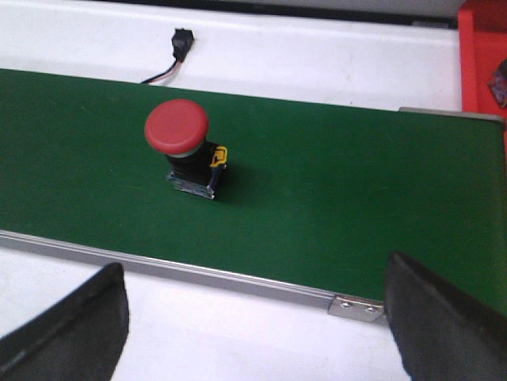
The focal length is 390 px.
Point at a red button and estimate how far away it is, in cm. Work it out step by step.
Position in the image: (177, 125)
Edge pixels: (145, 127), (207, 127)
Size in pixels = 207 − 145 = 62 px
True size ≈ 3.5 cm
Depth = focal length × true size / size in pixels = 390 × 3.5 / 62 = 22.0 cm
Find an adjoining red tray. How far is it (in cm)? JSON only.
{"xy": [481, 17], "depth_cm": 40.4}
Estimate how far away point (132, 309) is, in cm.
32.8
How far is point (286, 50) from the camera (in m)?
0.436
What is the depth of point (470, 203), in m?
0.270
